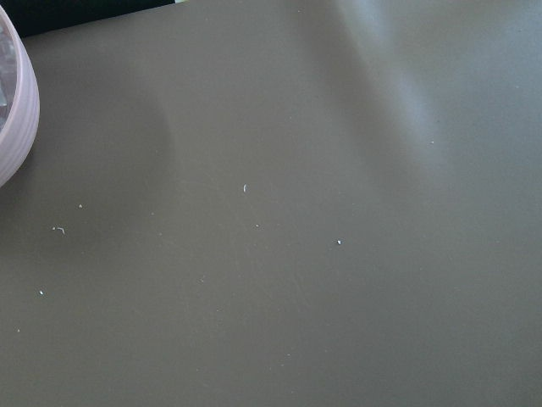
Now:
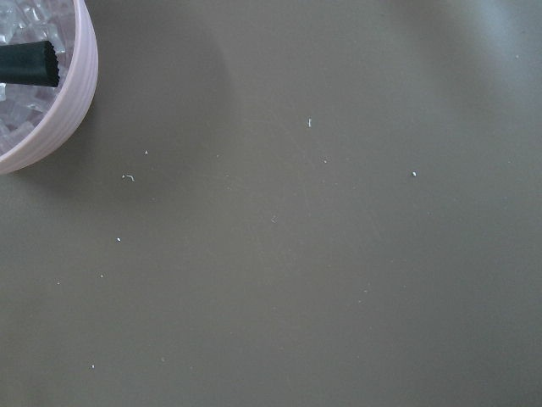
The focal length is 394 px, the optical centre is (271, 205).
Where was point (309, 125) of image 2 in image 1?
[244, 190]
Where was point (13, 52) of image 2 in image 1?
out of view
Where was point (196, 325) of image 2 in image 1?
[114, 386]
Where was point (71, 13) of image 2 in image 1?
[14, 71]
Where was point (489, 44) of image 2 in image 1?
[408, 129]
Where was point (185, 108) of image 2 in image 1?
[125, 165]
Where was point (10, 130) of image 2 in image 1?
out of view
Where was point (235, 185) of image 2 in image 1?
[167, 243]
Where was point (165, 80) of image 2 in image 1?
[107, 137]
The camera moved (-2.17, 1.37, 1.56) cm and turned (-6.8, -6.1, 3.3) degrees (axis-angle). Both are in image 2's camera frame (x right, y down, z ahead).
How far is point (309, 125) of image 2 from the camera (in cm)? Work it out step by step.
Same point in image 1: (244, 190)
Lens distortion: small
Corrected for the turn = (244, 190) rotated by (6.8, 6.1, -3.3) degrees = (284, 143)
Shift in x = 284 − 309 = -25 px
Pixels from centre = 284 − 271 = 13 px
Depth = (focal length × move right − pixels from centre × move ahead) ÷ shift = (394 × (-2.17) − 13 × 1.56) ÷ (-25) = (-854.98 − 20.28) ÷ (-25) = -875.26 ÷ (-25) = 35.0 cm
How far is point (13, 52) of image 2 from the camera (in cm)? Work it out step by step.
Same point in image 1: out of view, so can't triangulate
Estimated depth ≈ 27.0 cm
